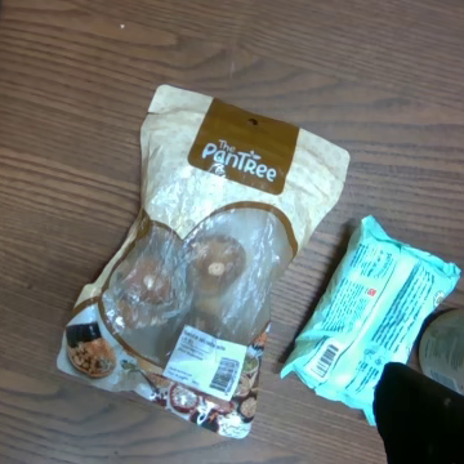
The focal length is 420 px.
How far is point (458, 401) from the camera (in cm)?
7.3
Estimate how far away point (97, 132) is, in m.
0.32
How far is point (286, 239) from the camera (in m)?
0.29
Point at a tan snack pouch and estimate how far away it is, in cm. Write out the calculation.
Position in the image: (242, 175)
Opposite edges: (149, 400), (258, 114)
Size in pixels = √((258 − 149)² + (400 − 114)²) = 306 px
Actual size ≈ 21.9 cm
Distance = focal length × actual size / size in pixels = 420 × 21.9 / 306 = 30.1 cm
